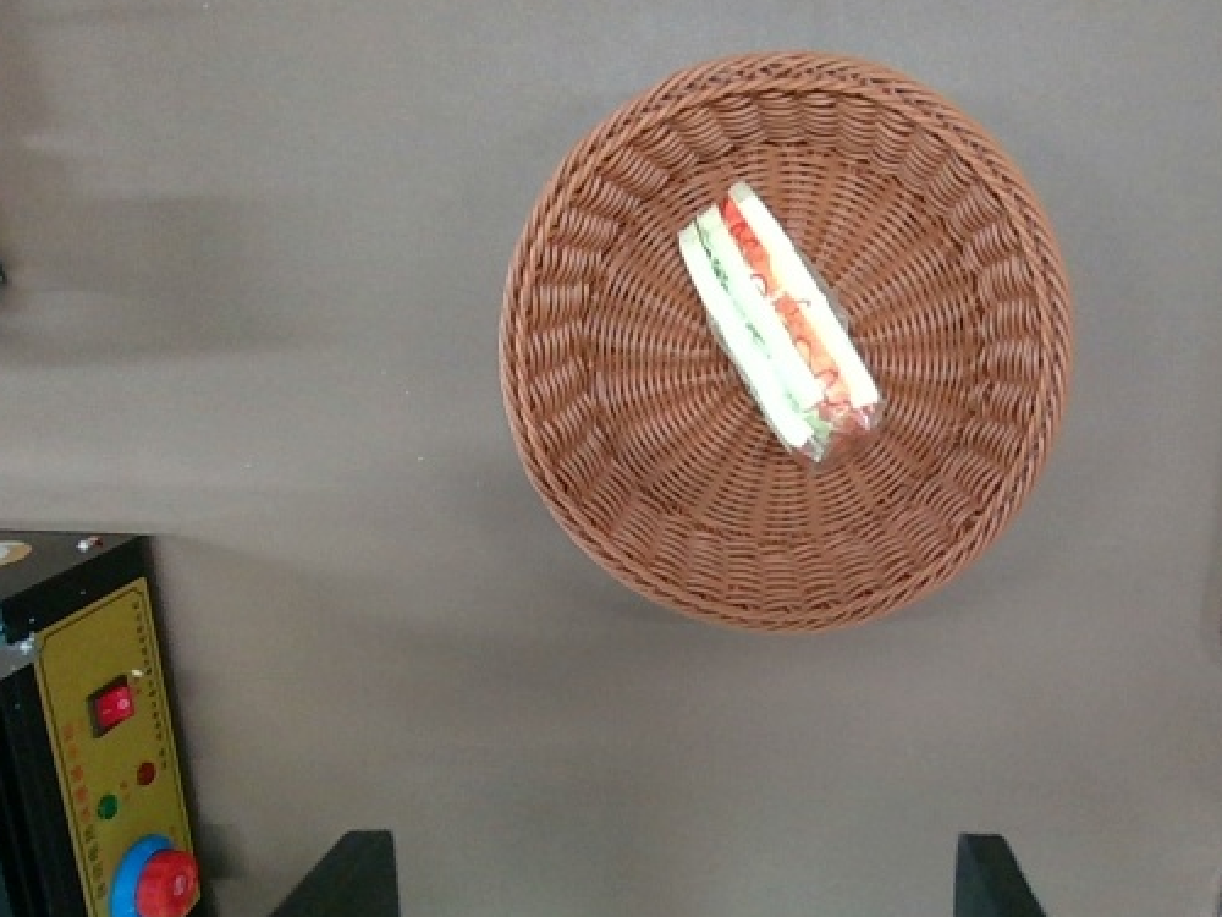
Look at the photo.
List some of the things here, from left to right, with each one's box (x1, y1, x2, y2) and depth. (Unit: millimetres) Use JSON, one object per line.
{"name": "brown wicker basket", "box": [501, 54, 1070, 631], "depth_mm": 540}
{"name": "wrapped sandwich", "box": [679, 183, 882, 465], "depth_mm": 437}

